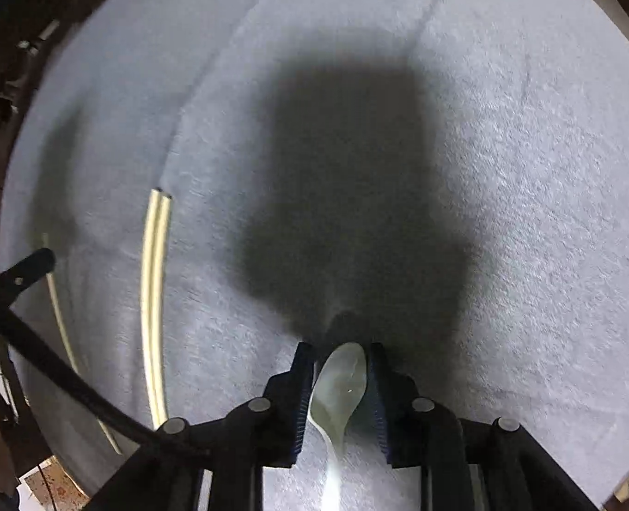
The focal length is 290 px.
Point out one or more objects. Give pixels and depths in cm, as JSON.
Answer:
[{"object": "white spoon", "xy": [338, 391], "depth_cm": 10.8}]

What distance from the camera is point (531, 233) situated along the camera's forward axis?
100 millimetres

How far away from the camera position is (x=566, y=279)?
96 millimetres

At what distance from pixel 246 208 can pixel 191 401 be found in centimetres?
10.6

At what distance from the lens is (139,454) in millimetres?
51

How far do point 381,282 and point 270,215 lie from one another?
55 mm

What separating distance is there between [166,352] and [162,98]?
0.473ft

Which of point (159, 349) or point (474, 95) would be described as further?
point (159, 349)

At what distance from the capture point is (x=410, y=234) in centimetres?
11.0

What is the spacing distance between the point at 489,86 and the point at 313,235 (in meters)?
0.115

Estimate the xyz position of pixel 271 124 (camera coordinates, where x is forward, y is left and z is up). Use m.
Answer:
(0.120, 0.020, 0.060)

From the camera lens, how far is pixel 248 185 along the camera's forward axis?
0.122 meters

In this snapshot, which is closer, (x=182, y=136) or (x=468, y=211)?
(x=468, y=211)

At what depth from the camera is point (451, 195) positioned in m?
0.107

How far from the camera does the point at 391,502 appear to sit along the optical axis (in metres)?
0.112

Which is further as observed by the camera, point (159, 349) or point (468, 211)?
point (159, 349)

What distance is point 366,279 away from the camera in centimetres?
11.3

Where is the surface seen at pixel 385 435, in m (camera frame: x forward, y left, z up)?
(0.067, -0.019, -0.051)
